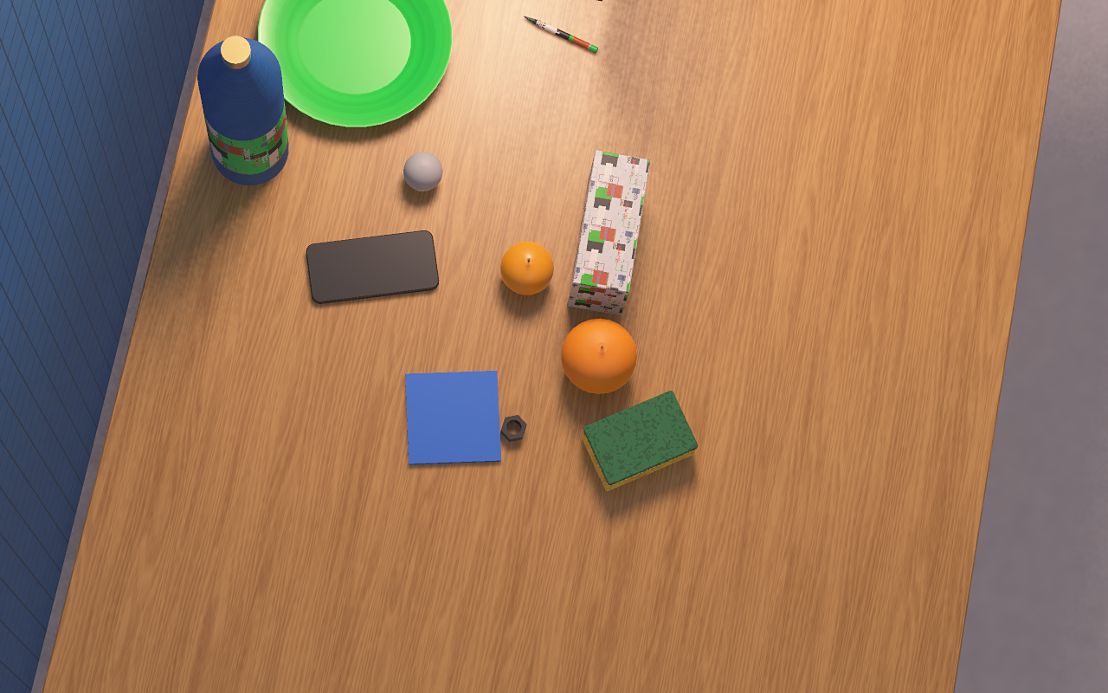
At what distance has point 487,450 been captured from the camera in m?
2.830

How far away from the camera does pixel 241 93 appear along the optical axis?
2.645 meters

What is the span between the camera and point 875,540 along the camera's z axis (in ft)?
9.318

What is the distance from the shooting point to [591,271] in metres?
2.795

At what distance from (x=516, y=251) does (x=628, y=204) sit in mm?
136

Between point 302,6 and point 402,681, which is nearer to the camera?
point 402,681

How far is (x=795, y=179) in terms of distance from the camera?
9.645ft

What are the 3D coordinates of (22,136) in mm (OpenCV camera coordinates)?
(-582, -230, 2798)

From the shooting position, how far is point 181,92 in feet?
12.744

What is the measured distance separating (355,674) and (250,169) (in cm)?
56.9

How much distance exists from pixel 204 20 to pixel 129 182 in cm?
44.0

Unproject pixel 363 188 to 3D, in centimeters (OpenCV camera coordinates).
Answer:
(-21.7, -17.9, 290.2)

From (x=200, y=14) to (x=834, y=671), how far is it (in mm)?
1645

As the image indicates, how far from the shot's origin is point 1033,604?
377.8 centimetres

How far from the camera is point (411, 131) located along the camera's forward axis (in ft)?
9.589
